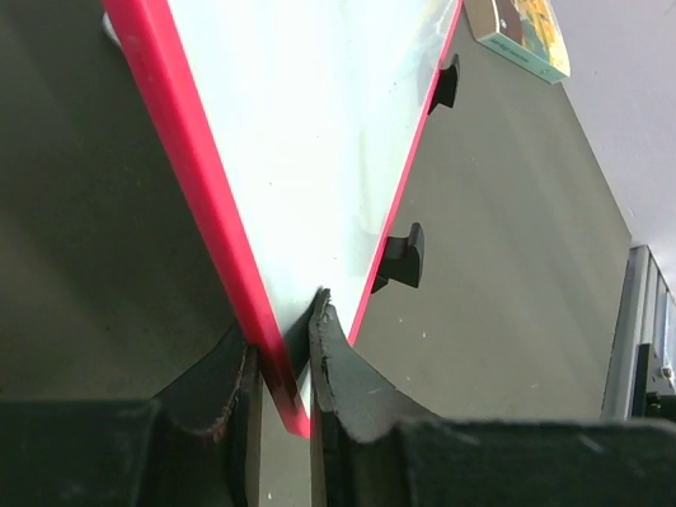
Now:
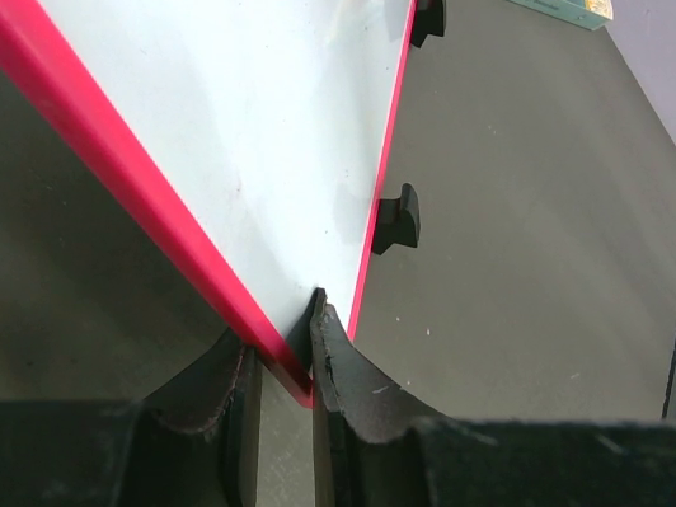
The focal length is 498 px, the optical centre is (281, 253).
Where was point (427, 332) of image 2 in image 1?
[424, 333]
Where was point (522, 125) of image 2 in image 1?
[498, 159]
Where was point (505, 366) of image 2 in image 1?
[483, 370]
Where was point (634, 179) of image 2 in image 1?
[581, 218]
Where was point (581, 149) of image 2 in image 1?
[542, 186]
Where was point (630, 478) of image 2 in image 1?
on the gripper
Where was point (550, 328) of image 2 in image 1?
[518, 341]
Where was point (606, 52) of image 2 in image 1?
[562, 104]
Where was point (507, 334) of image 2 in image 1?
[485, 343]
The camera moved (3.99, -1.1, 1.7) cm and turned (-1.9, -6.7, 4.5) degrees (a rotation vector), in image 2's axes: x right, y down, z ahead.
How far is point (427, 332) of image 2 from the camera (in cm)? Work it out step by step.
In image 1: (424, 333)
Lens distortion: small
Without the rotation = (424, 333) rotated by (1.9, 6.7, -4.5) degrees = (494, 305)
Parallax in x = 494 - 427 = 67 px
Pixels from centre = 494 - 281 = 213 px
Depth = (focal length * move right - pixels from centre * move ahead) / parallax = (498 * 3.99 - 213 * 1.7) / 67 = (1987.02 - 362.1) / 67 = 1624.92 / 67 = 24.3 cm
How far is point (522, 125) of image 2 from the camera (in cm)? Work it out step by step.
In image 1: (498, 159)
Lens distortion: small
Without the rotation = (498, 159) rotated by (1.9, 6.7, -4.5) degrees = (564, 115)
Parallax in x = 564 - 522 = 42 px
Pixels from centre = 564 - 281 = 283 px
Depth = (focal length * move right - pixels from centre * move ahead) / parallax = (498 * 3.99 - 283 * 1.7) / 42 = (1987.02 - 481.1) / 42 = 1505.92 / 42 = 35.9 cm
